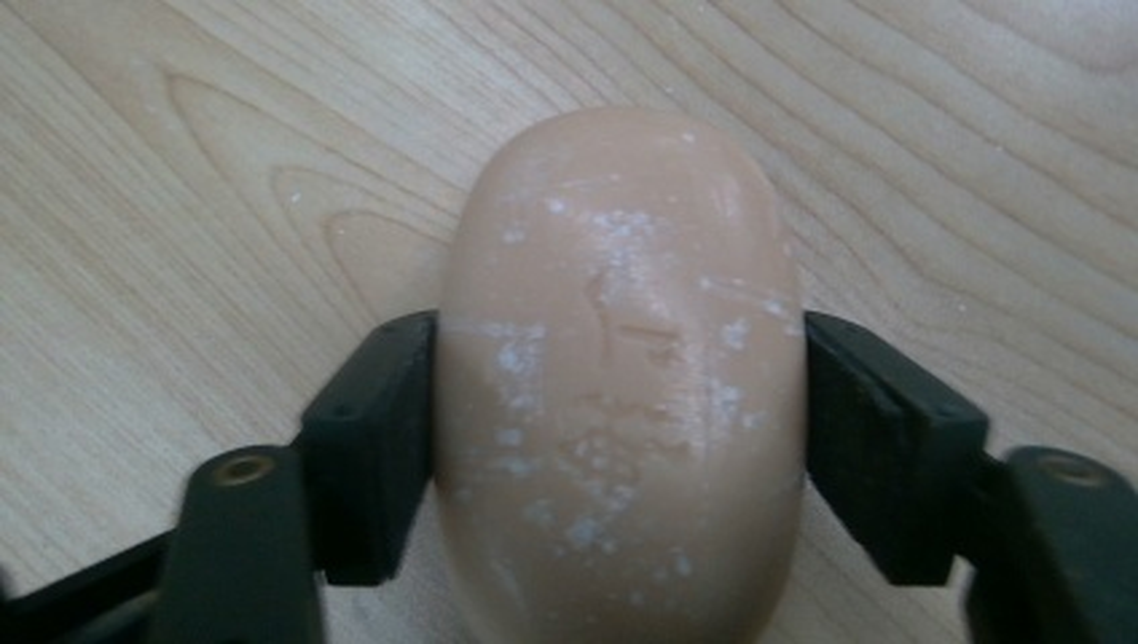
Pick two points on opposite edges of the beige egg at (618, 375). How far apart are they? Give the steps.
Actual span ≈ 5.0 cm
Edge pixels: (436, 375), (803, 375)
Apparent span = 803 − 436 = 367 px
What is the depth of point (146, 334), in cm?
11.2
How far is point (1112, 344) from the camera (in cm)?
10.6
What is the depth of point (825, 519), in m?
0.104
